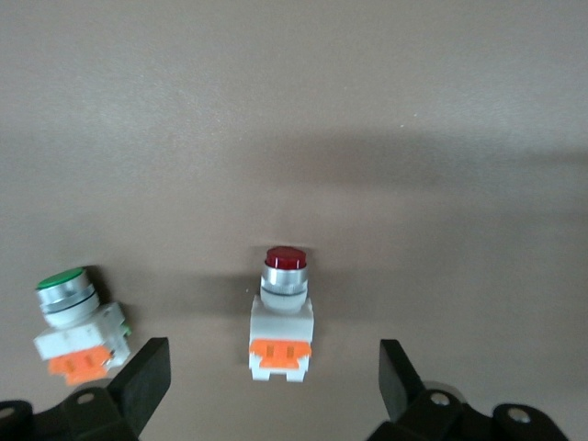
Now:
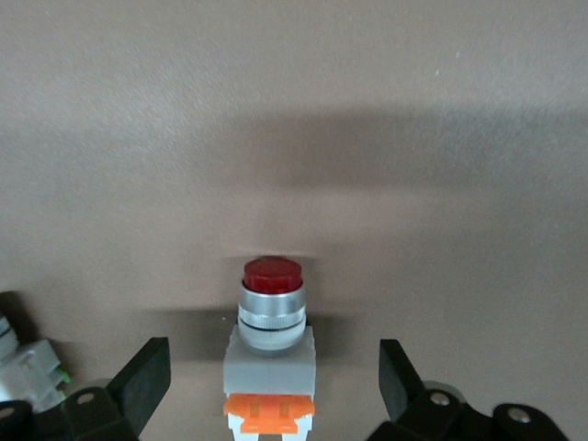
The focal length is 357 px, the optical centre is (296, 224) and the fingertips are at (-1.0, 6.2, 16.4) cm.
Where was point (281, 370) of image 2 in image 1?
[289, 323]
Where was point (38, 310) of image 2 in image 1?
[111, 279]
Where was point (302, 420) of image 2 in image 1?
[302, 359]
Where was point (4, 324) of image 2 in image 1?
[91, 289]
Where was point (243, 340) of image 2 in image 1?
[263, 301]
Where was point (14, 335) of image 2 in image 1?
[97, 297]
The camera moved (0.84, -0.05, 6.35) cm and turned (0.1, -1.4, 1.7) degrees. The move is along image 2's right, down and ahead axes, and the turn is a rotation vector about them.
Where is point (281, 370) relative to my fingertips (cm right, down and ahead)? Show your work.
Match in image 1: (289, 323)
Lens distortion: small
Without the rotation = (289, 323) rotated by (-0.1, 1.4, -1.7) degrees = (301, 324)
Shift in y = 324 - 370 = -46 px
Pixels from centre = 324 - 224 = 100 px
Depth = (focal length * move down - pixels from centre * move ahead) / shift = (357 * (-0.05) - 100 * 6.35) / (-46) = (-17.85 - 635) / (-46) = -652.85 / (-46) = 14.2 cm
Right of the camera = (x - centre x) * depth / focal length = (281 - 296) * 14.2 / 357 = -0.6 cm
Down from the camera = (y - centre y) * depth / focal length = (370 - 224) * 14.2 / 357 = 5.8 cm
Offset = (right, down, depth) - fingertips = (-0.6, 5.8, 14.2) - (-1.0, 6.2, 16.4) = (0.4, -0.4, -2.2) cm
Between the fingers? yes
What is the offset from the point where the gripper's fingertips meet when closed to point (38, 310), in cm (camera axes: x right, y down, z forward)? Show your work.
Match in image 1: (111, 279)
Lens distortion: small
Without the rotation = (111, 279) rotated by (-0.1, 1.4, -1.7) degrees = (124, 284)
Shift in x = 124 - 38 = 86 px
Pixels from centre = 124 - 296 = -172 px
Depth = (focal length * move right - pixels from centre * move ahead) / shift = (357 * 0.84 - (-172) * 6.35) / 86 = (299.88 - (-1092.2)) / 86 = 1392.08 / 86 = 16.2 cm
Right of the camera ≈ -11.9 cm
Down from the camera ≈ 3.9 cm
Offset = (right, down, depth) - fingertips = (-11.9, 3.9, 16.2) - (-1.0, 6.2, 16.4) = (-10.9, -2.3, -0.2) cm
Between the fingers? no
